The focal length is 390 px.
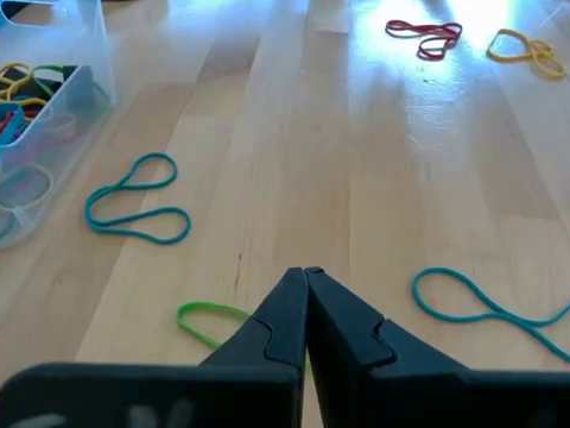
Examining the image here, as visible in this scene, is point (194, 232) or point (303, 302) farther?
point (194, 232)

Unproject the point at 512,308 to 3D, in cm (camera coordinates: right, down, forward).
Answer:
(12.7, 5.3, 22.3)

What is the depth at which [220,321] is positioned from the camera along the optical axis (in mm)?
205

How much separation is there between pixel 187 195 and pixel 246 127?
0.09 meters

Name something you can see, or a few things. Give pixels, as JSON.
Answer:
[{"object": "green band", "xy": [211, 318]}]

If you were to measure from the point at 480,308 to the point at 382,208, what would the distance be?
83mm

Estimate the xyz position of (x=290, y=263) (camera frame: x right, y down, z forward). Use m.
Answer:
(0.003, 0.030, 0.232)

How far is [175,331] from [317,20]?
1.273ft

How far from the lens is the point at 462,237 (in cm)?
25.4

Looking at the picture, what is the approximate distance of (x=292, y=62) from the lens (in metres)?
0.38

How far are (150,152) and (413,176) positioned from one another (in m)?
0.20

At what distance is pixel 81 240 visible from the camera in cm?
23.1

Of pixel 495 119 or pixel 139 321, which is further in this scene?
pixel 495 119

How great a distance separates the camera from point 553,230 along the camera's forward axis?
0.863ft

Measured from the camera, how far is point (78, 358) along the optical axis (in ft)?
0.61

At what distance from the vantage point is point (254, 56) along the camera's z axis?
38.6 centimetres

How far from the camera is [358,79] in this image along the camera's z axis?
37.0 cm
